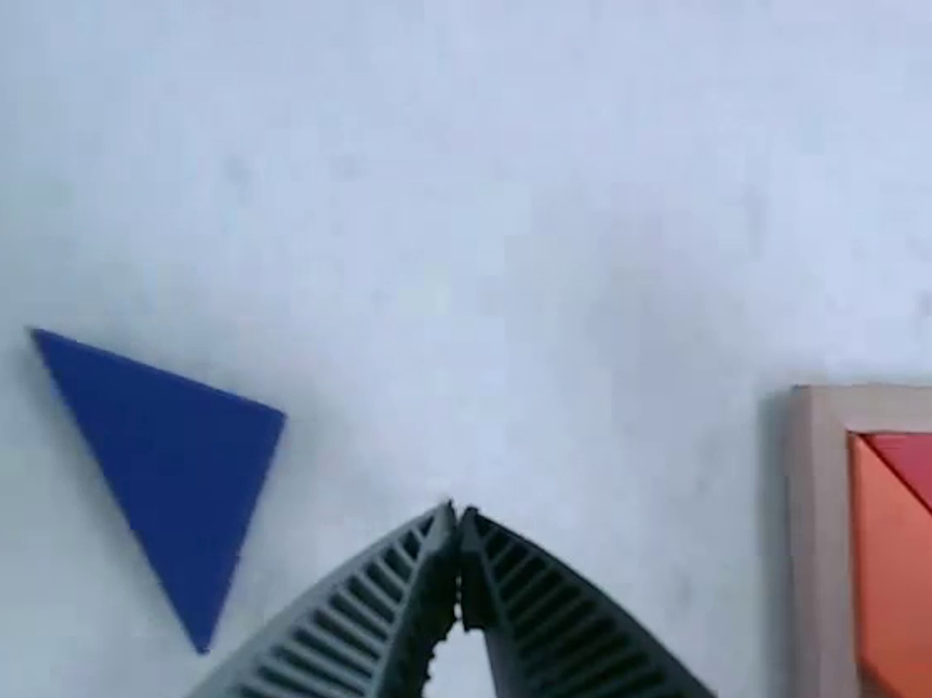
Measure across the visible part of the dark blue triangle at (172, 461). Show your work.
True size ≈ 3.1 cm
Endpoints: (112, 494), (273, 409)
Size in pixels = √((273 − 112)² + (494 − 409)²) = 182 px
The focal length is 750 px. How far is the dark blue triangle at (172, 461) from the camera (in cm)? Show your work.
Depth = focal length × true size ÷ size in pixels = 750 × 3.1 ÷ 182 = 12.8 cm
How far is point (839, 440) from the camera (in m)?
0.159
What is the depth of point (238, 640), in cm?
14.4
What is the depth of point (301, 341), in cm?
14.8
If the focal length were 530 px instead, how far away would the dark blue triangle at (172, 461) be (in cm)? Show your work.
Depth = focal length × true size ÷ size in pixels = 530 × 3.1 ÷ 182 = 9.0 cm
